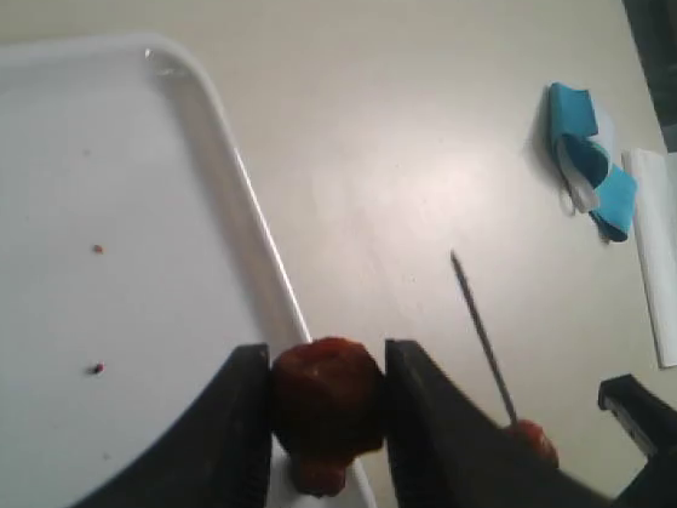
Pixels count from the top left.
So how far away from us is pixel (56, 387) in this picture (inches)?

8.0 inches

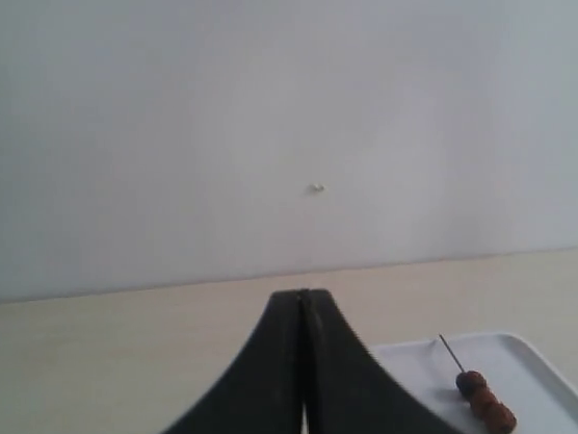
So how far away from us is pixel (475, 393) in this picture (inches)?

19.1 inches

